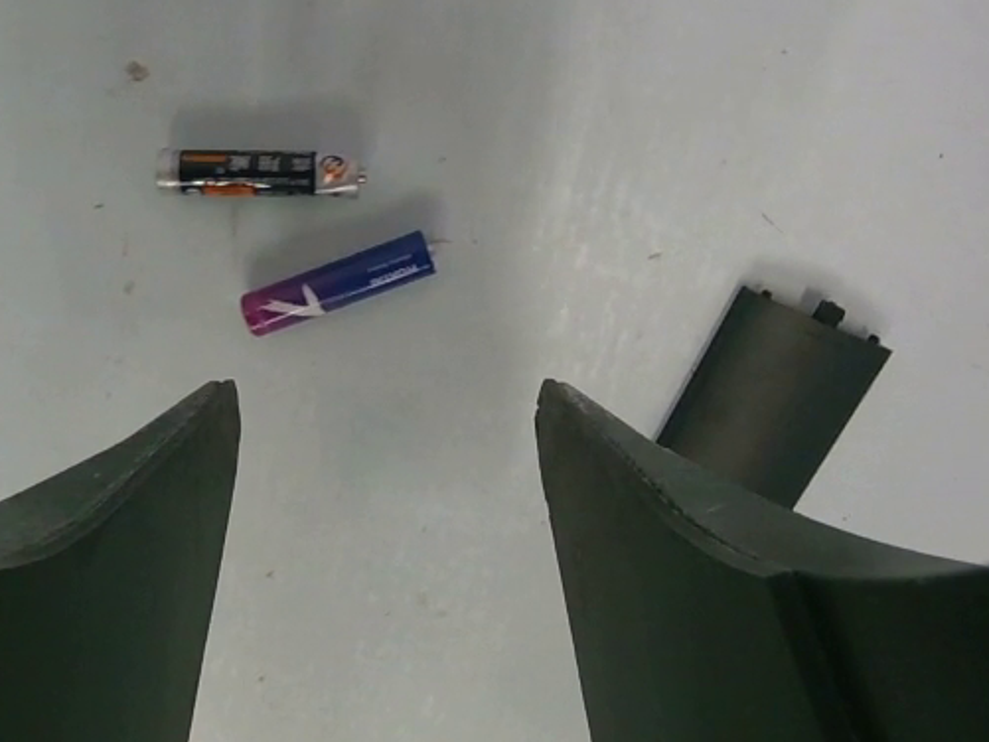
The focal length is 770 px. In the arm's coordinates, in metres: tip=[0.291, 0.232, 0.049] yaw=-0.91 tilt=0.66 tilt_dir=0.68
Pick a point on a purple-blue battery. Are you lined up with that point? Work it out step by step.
Purple-blue battery: at (279, 306)
Spot straight below the gripper: (389, 352)
Error right in the image ≈ -0.024 m
Error up in the image ≈ 0.013 m
Image right, in the arm's axes = (cos(yaw), sin(yaw)) = (cos(-0.91), sin(-0.91)) = (0.614, -0.790)
Image up, in the arm's axes = (-sin(yaw), cos(yaw)) = (0.790, 0.614)
Move = error right × image right + error up × image up = -0.024 × (0.614, -0.790) + 0.013 × (0.790, 0.614) = (-0.004, 0.027) m
New position = tip + move = (0.291, 0.232) + (-0.004, 0.027) = (0.287, 0.259) m
Length of the move = √((-0.004)² + 0.027²) = 0.027 m
Lined up (within 0.02 m)? 0.027 ≥ 0.02, so no
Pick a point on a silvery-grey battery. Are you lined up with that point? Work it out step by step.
Silvery-grey battery: at (188, 170)
Spot straight below the gripper: (389, 352)
Error right in the image ≈ -0.041 m
Error up in the image ≈ 0.043 m
Image right, in the arm's axes = (cos(yaw), sin(yaw)) = (cos(-0.91), sin(-0.91)) = (0.614, -0.790)
Image up, in the arm's axes = (-sin(yaw), cos(yaw)) = (0.790, 0.614)
Move = error right × image right + error up × image up = -0.041 × (0.614, -0.790) + 0.043 × (0.790, 0.614) = (0.009, 0.059) m
New position = tip + move = (0.291, 0.232) + (0.009, 0.059) = (0.300, 0.291) m
Length of the move = √(0.009² + 0.059²) = 0.060 m
Lined up (within 0.02 m)? 0.060 ≥ 0.02, so no
